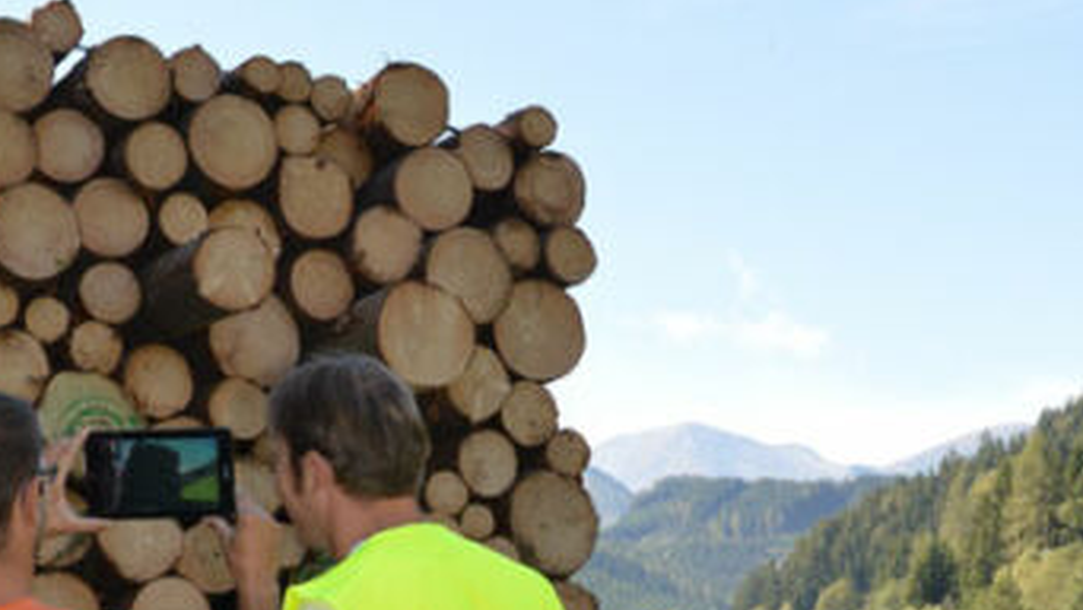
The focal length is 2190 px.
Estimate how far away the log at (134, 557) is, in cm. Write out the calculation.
Endpoints: (96, 548), (182, 548)
Actual span ≈ 31.1 cm
Span in pixels = 182 − 96 = 86 px
Distance from the camera = focal length × actual span / span in pixels = 2190 × 31.1 / 86 = 792.0 cm
